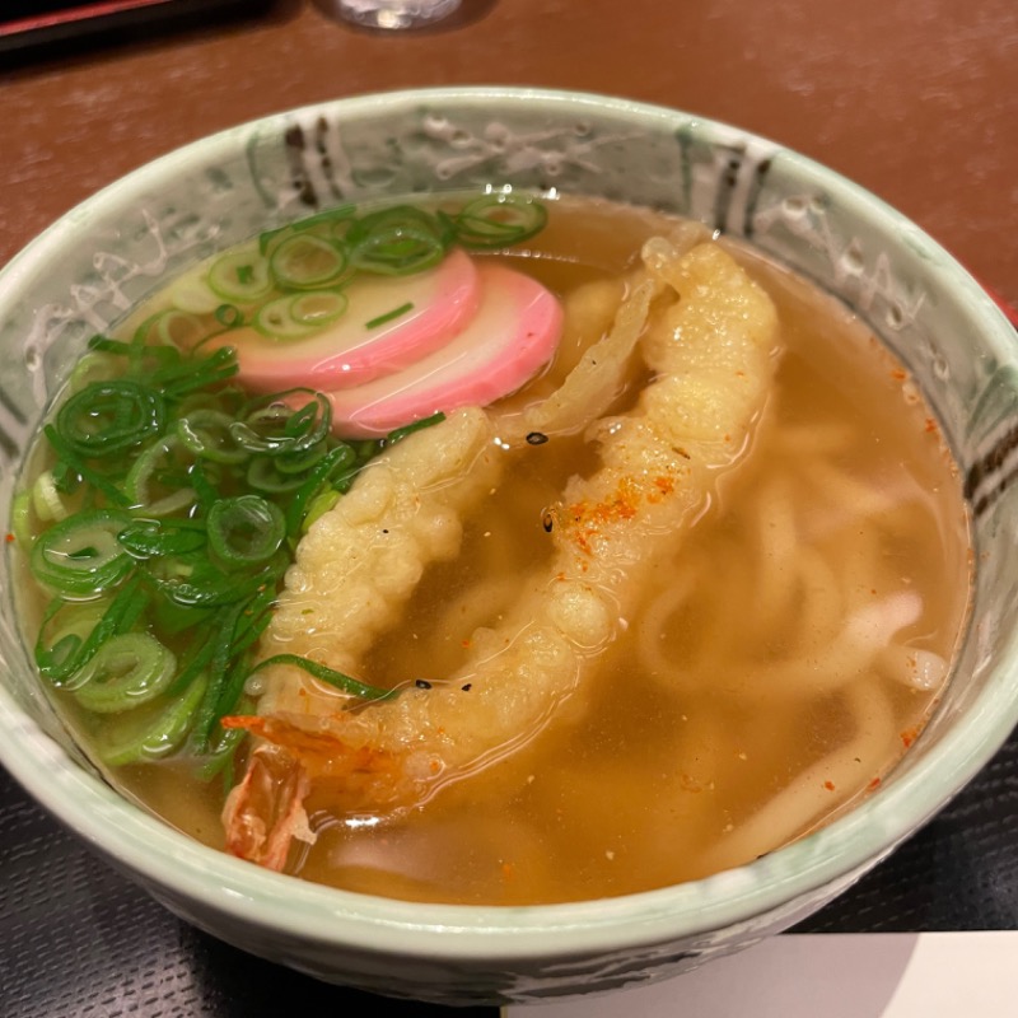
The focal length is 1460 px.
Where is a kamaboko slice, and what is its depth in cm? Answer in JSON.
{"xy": [362, 330], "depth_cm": 27.0}
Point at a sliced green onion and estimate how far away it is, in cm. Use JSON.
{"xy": [328, 677], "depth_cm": 22.1}
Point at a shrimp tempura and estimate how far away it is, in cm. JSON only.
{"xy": [555, 602], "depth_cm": 23.2}
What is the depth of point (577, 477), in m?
0.255
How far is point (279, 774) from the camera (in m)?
0.207
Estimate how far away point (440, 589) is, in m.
0.241
